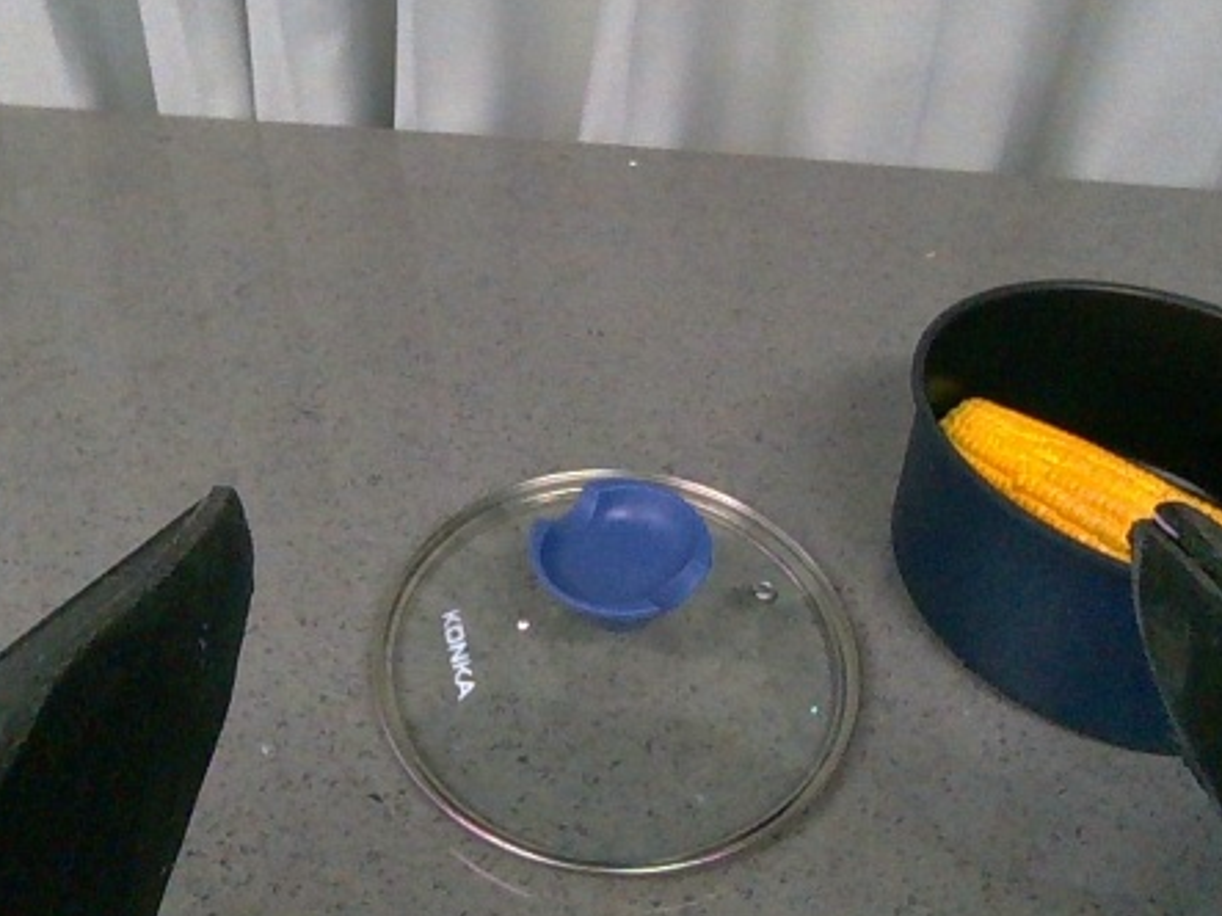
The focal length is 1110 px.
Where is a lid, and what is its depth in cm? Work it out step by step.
Location: (616, 671)
Edge pixels: (373, 673), (859, 673)
Span in pixels = 859 - 373 = 486 px
True span ≈ 16.7 cm
Distance = focal length · true span / span in pixels = 1110 · 16.7 / 486 = 38.1 cm
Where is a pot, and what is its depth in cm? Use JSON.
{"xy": [1052, 605], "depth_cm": 34.3}
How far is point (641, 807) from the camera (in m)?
0.338
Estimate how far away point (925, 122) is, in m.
0.728
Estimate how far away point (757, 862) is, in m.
0.324
